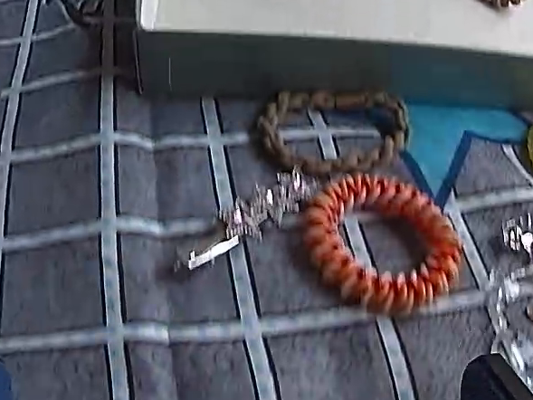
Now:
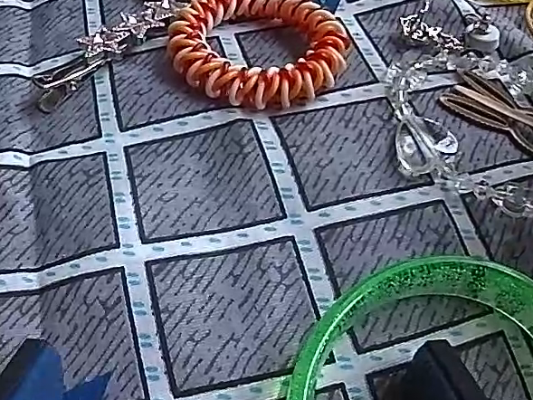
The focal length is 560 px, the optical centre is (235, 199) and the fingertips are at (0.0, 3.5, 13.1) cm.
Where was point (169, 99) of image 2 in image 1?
[303, 289]
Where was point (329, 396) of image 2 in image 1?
out of view
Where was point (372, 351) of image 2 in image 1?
out of view
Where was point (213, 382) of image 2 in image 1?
out of view
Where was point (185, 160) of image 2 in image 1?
[318, 357]
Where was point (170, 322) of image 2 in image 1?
out of view
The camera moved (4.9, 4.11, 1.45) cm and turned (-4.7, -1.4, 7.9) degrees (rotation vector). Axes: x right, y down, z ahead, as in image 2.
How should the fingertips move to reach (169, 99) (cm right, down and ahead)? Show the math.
Match in image 1: (303, 289)
Lens distortion: small
Without the rotation = (303, 289) rotated by (4.7, 1.4, -7.9) degrees = (325, 232)
Disparity in x = 325 − 169 = 156 px
Pixels from centre = 325 − 235 = 90 px
Depth = (focal length × move right − pixels from centre × move ahead) ÷ disparity = (560 × 4.9 − 90 × 1.45) ÷ 156 = (2744 − 130.5) ÷ 156 = 2613.5 ÷ 156 = 16.8 cm
Right of the camera = (x − centre x) × depth ÷ focal length = (169 − 235) × 16.8 ÷ 560 = -2.0 cm
Down from the camera = (y − centre y) × depth ÷ focal length = (99 − 199) × 16.8 ÷ 560 = -3.0 cm
From the fingertips = (right, down, depth) − fingertips = (-2.0, -3.0, 16.8) − (0.0, 3.5, 13.1) = (-2.0, -6.5, 3.7) cm
Between the fingers? no
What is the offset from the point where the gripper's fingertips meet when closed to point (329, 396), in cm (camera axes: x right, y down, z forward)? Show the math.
Match in image 1: out of view, so can't triangulate
Depth by eye ≈ 11.8 cm
Right of the camera ≈ 2.1 cm
Down from the camera ≈ 4.4 cm
From the fingertips = (right, down, depth) − fingertips = (2.1, 4.4, 11.8) − (0.0, 3.5, 13.1) = (2.1, 0.9, -1.3) cm
Between the fingers? maybe
